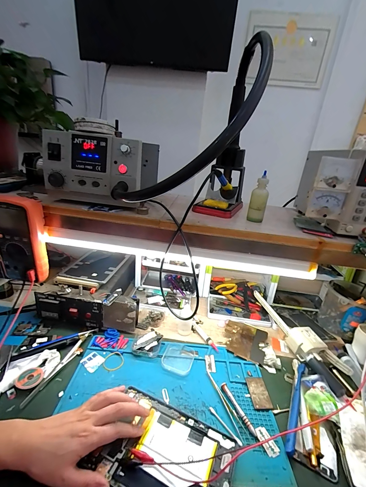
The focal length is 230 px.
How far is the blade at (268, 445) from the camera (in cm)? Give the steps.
Opposite edges: (258, 426), (276, 456)
Actual span across the line of sight ≈ 5.7 cm
Span in pixels = √((276 − 258)² + (456 − 426)²) = 35 px
Depth = focal length × actual span ÷ span in pixels = 230 × 5.7 ÷ 35 = 37.5 cm
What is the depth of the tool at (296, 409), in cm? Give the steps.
Opposite edges: (301, 362), (288, 456)
Actual span across the line of sight ≈ 17.5 cm
Span in pixels = √((301 − 288)² + (456 − 362)²) = 95 px
Depth = focal length × actual span ÷ span in pixels = 230 × 17.5 ÷ 95 = 42.4 cm
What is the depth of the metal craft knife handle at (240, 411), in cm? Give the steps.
Opposite edges: (221, 384), (256, 438)
Actual span across the line of sight ≈ 11.6 cm
Span in pixels = √((256 − 221)² + (438 − 384)²) = 64 px
Depth = focal length × actual span ÷ span in pixels = 230 × 11.6 ÷ 64 = 41.7 cm
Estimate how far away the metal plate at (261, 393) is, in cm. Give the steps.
Opposite edges: (253, 377), (264, 410)
Actual span across the line of sight ≈ 6.8 cm
Span in pixels = √((264 − 253)² + (410 − 377)²) = 35 px
Depth = focal length × actual span ÷ span in pixels = 230 × 6.8 ÷ 35 = 44.7 cm
